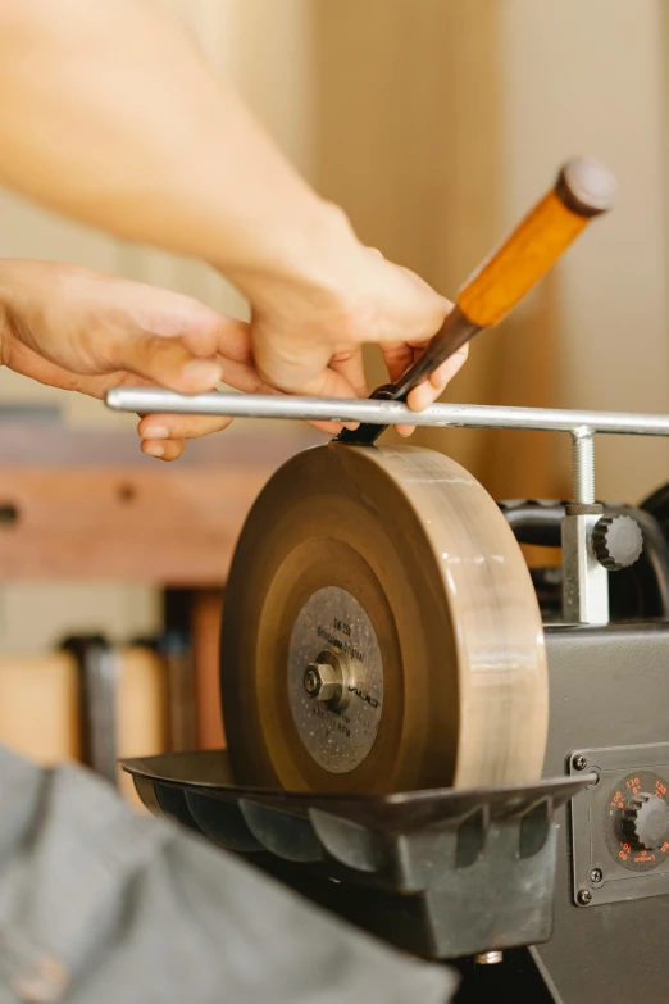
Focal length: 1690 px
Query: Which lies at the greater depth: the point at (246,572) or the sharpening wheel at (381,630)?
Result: The point at (246,572)
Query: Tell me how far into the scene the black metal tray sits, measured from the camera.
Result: 88.4 cm
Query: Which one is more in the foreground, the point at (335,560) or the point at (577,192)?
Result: The point at (577,192)
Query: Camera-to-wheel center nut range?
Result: 102.4 cm
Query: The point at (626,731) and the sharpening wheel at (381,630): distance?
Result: 16.5 cm
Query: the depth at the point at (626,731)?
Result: 102.3 cm
